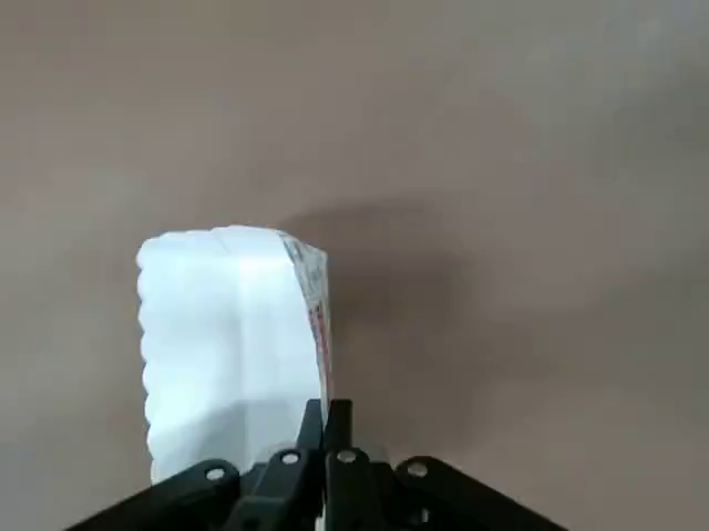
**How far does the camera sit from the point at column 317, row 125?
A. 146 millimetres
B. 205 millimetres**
B.

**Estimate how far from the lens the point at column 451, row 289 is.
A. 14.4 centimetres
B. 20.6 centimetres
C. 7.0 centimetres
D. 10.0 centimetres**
B.

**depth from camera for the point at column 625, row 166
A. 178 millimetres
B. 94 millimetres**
A.

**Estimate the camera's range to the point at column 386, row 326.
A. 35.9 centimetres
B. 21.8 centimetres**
B.

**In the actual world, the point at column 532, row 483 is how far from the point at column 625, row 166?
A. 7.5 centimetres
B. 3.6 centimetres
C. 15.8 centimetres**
C.

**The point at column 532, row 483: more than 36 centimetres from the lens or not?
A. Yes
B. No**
B.

